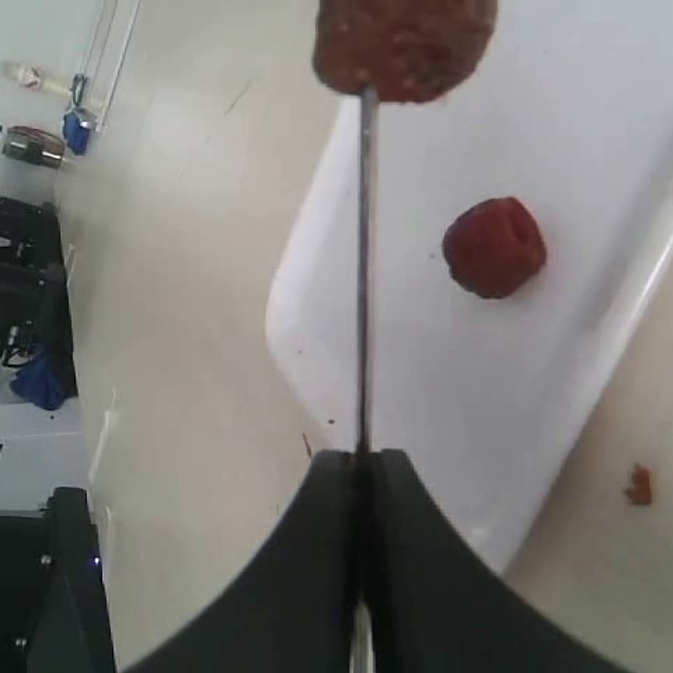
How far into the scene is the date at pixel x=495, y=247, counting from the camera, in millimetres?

I'd estimate 176 mm.

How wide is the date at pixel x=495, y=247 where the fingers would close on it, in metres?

About 0.026 m, judging by the image.

